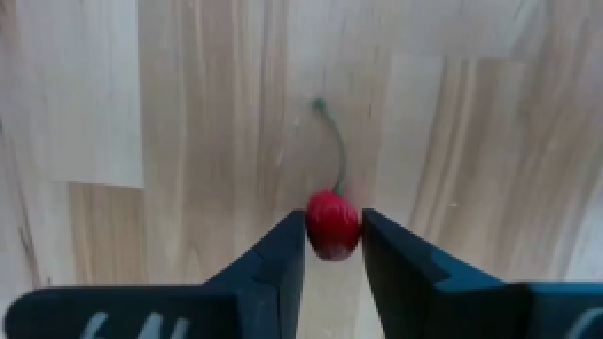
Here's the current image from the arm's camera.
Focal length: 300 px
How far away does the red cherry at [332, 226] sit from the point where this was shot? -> 102 mm
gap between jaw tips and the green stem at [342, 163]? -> 23 mm
